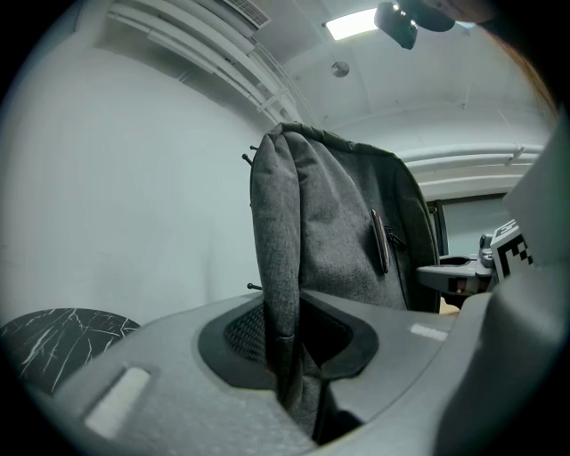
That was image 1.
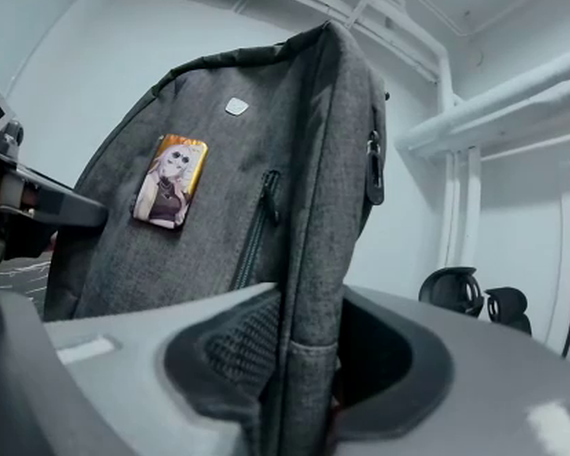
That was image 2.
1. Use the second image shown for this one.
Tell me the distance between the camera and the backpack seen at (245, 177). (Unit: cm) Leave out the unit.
14.2
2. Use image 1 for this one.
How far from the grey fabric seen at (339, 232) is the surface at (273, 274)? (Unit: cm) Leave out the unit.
7.7
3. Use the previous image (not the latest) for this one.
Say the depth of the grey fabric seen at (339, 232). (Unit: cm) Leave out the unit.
12.7
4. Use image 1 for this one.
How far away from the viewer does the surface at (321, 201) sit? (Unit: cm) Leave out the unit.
13.1
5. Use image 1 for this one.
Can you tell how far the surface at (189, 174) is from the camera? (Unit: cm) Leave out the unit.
85.0
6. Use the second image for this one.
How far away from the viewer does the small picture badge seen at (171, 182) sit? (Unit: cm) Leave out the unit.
15.0
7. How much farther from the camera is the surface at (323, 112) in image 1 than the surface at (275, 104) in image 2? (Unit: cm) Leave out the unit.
163.3
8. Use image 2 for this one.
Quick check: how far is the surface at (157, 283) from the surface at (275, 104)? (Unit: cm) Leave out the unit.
16.3
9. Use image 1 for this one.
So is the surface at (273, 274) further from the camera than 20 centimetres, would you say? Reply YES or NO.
NO
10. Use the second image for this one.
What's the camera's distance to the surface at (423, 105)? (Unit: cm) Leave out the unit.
152.2
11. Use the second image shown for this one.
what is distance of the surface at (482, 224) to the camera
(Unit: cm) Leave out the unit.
107.7
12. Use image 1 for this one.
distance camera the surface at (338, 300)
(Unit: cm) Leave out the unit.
7.5
